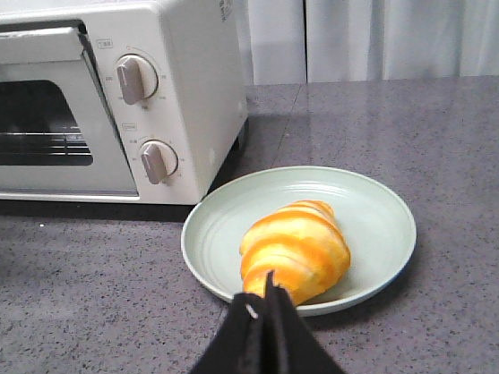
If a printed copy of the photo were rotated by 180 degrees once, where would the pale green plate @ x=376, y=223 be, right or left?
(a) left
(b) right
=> a
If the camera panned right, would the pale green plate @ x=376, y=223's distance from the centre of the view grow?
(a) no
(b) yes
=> a
